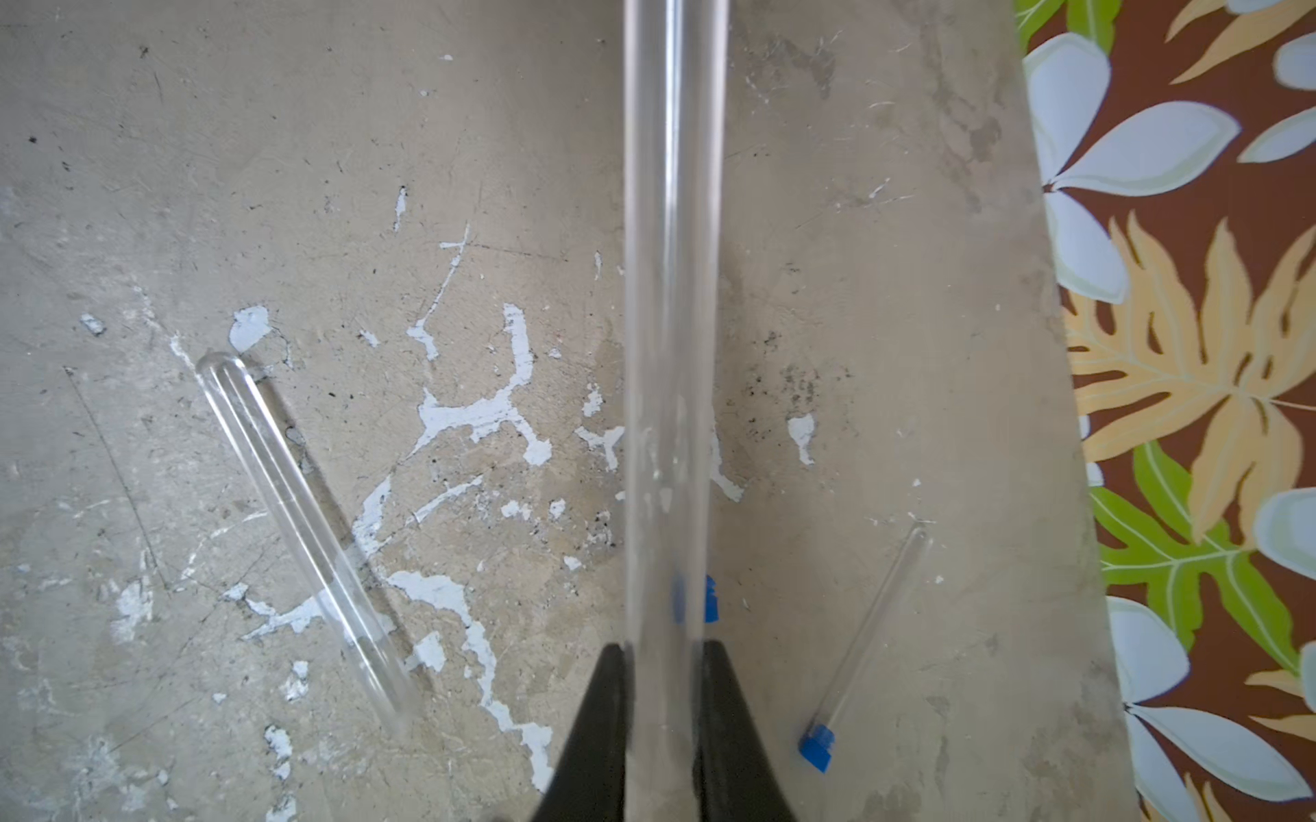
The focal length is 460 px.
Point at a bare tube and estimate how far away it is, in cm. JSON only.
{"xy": [253, 432], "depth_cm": 17.5}
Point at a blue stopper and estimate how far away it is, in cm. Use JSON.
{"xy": [815, 743], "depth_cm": 27.4}
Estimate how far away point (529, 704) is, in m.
0.215
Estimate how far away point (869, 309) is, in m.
0.314
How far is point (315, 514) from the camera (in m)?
0.180
